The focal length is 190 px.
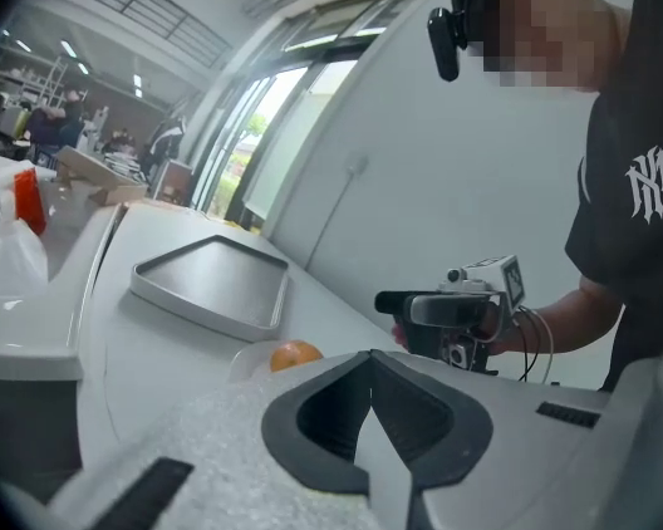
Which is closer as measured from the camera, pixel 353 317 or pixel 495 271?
pixel 495 271

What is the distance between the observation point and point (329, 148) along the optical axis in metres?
0.86

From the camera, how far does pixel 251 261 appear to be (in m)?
0.56

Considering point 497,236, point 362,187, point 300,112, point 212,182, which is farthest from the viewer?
point 212,182

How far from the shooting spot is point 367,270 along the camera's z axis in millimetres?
735

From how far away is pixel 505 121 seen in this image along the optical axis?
440 millimetres

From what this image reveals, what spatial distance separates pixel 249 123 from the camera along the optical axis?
6.180 ft

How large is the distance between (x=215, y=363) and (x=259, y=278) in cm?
28.6

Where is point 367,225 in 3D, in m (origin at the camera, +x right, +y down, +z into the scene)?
(0.143, -0.161, 0.744)

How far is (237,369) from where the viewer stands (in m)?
0.22

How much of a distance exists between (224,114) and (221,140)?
518 mm

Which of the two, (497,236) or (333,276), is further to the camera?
(333,276)

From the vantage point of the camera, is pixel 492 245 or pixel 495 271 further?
pixel 492 245

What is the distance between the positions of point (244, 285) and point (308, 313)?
0.16m

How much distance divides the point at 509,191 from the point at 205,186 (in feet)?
9.57

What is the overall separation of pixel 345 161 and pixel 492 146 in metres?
0.63

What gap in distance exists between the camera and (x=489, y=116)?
0.47 meters

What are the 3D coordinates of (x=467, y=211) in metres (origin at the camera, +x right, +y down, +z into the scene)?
(0.475, -0.188, 0.545)

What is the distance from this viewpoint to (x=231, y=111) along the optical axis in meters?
2.19

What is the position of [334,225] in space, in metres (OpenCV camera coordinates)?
(0.012, -0.175, 0.823)

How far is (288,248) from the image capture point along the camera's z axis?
952mm

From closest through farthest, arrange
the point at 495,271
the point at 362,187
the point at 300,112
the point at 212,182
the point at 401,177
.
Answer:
the point at 495,271, the point at 401,177, the point at 362,187, the point at 300,112, the point at 212,182

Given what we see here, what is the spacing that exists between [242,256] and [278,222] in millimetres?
474
